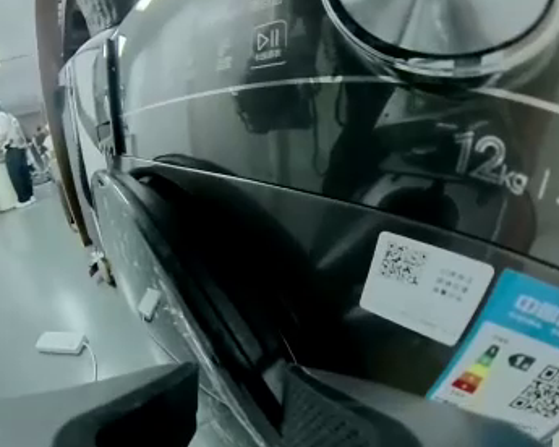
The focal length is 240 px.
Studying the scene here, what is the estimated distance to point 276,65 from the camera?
0.349ft

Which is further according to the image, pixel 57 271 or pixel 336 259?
pixel 57 271

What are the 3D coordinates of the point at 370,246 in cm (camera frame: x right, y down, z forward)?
(4.0, 1.0, 10.6)

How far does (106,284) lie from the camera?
3.529ft

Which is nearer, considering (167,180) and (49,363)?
(167,180)

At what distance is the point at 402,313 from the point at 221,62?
147 mm

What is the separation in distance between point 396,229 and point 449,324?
0.130 feet

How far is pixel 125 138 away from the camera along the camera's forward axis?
22.3 cm

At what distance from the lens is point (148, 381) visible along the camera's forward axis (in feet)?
0.24

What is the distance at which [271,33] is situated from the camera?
102 millimetres

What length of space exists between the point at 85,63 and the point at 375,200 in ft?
2.96

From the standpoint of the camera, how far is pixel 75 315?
86.3 cm

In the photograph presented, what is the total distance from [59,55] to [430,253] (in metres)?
1.94

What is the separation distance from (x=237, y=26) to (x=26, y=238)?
2.61 metres

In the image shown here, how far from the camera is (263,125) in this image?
11.4 cm

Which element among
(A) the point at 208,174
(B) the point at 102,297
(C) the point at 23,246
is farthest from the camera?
(C) the point at 23,246

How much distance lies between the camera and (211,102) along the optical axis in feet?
0.42

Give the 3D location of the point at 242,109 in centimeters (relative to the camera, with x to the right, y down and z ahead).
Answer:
(-1.8, -5.8, 11.9)

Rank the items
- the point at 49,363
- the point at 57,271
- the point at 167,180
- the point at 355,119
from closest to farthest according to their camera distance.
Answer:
1. the point at 355,119
2. the point at 167,180
3. the point at 49,363
4. the point at 57,271

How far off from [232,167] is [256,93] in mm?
40

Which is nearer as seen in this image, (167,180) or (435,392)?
(435,392)

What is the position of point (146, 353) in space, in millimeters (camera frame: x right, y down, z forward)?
(-486, 483, 749)

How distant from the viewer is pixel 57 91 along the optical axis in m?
0.70
